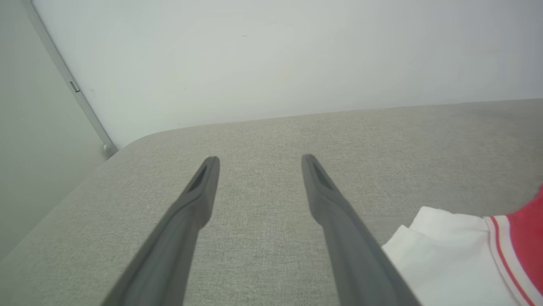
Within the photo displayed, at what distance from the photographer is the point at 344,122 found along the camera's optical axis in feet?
1.30

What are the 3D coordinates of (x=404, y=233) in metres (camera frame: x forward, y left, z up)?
(0.190, -0.125, -0.081)

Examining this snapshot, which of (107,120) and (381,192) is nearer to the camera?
(381,192)

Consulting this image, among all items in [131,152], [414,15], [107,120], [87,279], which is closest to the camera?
[87,279]

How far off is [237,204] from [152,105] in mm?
570

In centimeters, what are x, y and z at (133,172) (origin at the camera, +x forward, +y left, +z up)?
(34.7, 23.2, -4.4)

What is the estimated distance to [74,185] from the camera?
59.7cm

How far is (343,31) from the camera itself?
0.52 meters

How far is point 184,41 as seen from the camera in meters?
0.56

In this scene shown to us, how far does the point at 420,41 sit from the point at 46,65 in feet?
3.32

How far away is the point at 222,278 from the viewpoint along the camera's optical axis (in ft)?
0.59

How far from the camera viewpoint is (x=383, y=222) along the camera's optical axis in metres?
0.20

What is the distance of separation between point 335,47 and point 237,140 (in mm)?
378

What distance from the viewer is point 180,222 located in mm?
69

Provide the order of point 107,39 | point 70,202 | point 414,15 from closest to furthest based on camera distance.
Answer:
point 70,202
point 414,15
point 107,39

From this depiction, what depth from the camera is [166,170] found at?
0.33 m

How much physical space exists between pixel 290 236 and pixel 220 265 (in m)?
0.07

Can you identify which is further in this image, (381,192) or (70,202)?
(70,202)

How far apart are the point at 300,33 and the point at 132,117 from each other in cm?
59.5

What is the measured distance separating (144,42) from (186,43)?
0.397 feet

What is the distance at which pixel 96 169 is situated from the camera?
1.323 feet

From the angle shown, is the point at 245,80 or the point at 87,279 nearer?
the point at 87,279

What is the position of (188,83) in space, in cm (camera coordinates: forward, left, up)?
(61.6, 24.6, 18.8)
